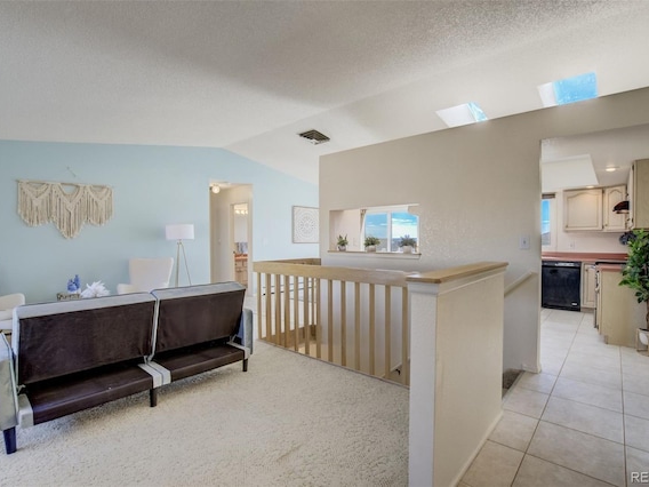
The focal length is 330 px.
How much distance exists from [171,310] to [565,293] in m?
5.83

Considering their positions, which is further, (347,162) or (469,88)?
(347,162)

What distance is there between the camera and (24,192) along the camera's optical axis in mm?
4473

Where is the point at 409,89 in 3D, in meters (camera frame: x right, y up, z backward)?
(0.92, 1.64, -3.49)

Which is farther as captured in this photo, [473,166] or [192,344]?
[473,166]

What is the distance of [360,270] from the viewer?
3046 millimetres

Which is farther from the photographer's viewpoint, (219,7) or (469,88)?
(469,88)

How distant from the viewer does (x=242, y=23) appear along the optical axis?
7.51 ft

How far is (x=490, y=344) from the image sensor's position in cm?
202

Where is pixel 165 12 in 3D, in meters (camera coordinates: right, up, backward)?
(-1.00, 1.47, -2.14)

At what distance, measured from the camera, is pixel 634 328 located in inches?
142

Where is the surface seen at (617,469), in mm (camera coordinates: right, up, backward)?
(1563, -1201, -1691)

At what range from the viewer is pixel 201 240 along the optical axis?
6099 millimetres

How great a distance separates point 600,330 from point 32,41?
601 cm

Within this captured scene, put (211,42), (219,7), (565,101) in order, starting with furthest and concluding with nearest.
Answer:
(565,101)
(211,42)
(219,7)

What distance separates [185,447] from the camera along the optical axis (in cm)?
196

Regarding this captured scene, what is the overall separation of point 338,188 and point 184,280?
328 centimetres

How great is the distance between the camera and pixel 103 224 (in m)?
5.06

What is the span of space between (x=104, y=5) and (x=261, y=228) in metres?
4.99

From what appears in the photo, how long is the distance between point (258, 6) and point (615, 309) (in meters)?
4.73

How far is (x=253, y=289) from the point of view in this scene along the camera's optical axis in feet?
23.5

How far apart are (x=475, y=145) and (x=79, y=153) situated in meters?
5.24

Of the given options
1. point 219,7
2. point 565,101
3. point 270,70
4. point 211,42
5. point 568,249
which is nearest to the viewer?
point 219,7
